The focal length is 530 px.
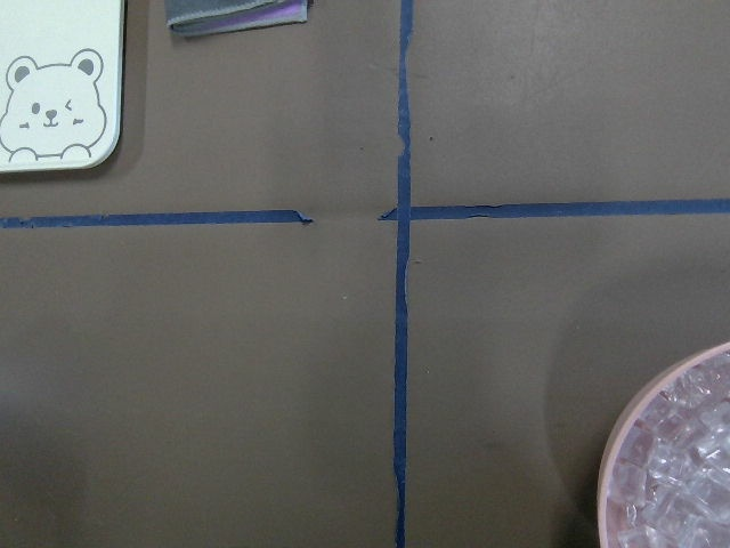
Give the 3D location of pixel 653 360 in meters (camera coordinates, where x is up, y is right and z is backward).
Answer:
(-0.061, 0.199, -0.366)

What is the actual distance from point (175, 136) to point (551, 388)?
36.4 cm

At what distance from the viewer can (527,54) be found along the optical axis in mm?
396

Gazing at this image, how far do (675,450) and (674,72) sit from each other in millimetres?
259

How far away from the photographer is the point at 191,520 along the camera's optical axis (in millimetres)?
426

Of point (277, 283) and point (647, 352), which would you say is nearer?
point (647, 352)

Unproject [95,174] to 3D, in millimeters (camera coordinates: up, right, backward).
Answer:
(86, -238, -463)

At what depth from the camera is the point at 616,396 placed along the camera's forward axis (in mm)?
370

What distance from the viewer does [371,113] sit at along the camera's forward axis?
417 millimetres

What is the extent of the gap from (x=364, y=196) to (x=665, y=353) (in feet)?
0.80

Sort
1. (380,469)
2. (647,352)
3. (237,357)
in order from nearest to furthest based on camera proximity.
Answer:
(647,352) < (380,469) < (237,357)

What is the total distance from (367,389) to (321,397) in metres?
0.04

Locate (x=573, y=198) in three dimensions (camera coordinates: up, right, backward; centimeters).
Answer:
(5.4, 15.0, -38.4)

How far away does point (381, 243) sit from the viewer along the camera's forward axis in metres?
0.41

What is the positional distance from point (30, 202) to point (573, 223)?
0.46 m

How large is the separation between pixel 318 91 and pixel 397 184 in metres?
0.10

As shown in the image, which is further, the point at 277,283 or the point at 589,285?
the point at 277,283

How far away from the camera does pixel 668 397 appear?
0.32 meters

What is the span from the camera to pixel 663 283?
0.37 metres

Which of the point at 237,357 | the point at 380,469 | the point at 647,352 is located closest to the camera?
the point at 647,352

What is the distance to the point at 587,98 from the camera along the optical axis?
38.6 centimetres

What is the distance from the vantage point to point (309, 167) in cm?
42.5

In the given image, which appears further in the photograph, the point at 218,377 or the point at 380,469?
the point at 218,377
